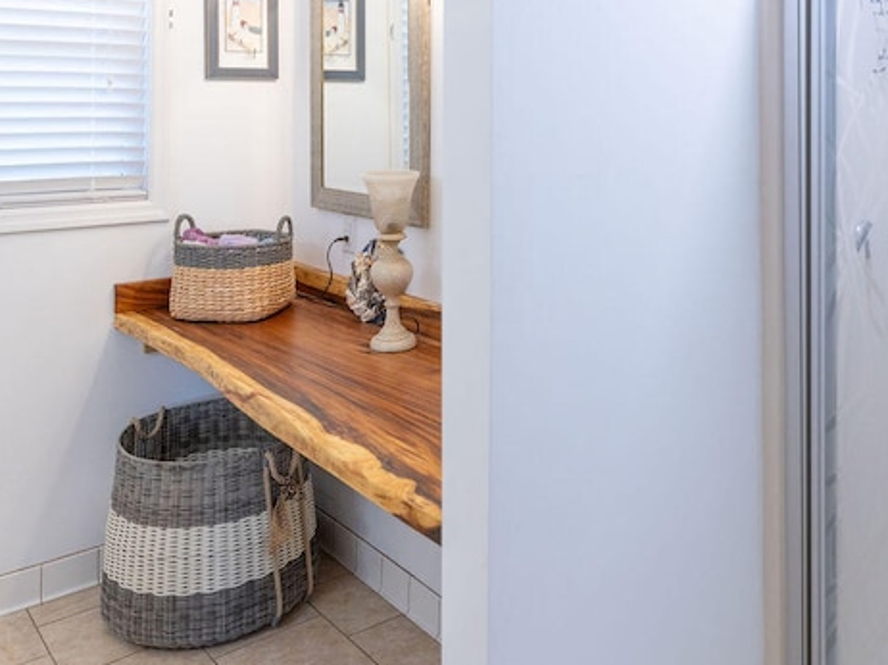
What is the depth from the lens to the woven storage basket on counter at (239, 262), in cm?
246.5
